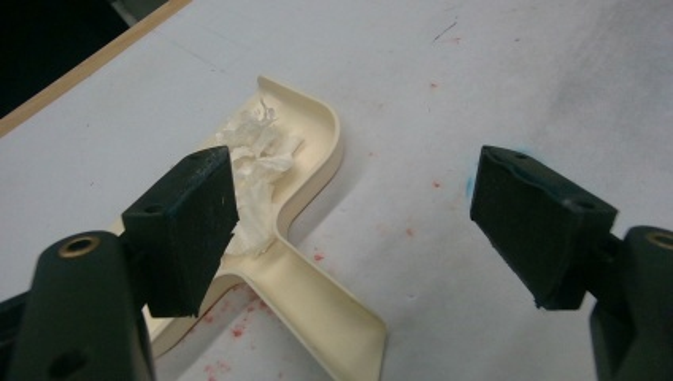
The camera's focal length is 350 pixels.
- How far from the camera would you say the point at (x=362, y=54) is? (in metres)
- That's 0.25 metres.
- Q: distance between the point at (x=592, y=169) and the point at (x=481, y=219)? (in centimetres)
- Somewhere around 9 centimetres.
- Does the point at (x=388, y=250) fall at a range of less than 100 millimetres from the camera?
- no
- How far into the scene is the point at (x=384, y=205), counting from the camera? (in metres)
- The camera is 0.17 metres from the point at (x=384, y=205).
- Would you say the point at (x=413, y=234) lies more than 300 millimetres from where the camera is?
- no
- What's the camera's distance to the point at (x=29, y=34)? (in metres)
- The camera is 1.31 metres from the point at (x=29, y=34).
